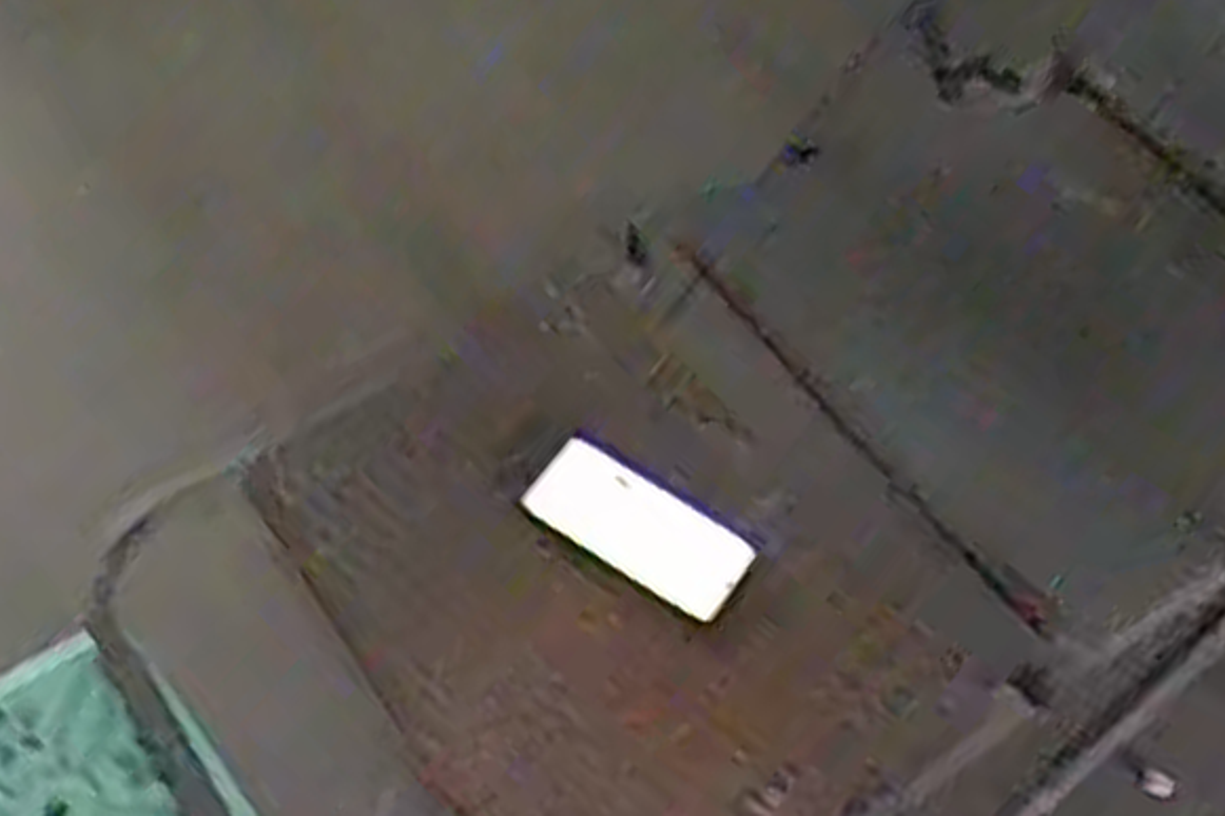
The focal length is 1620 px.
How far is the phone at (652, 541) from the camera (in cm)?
119.2
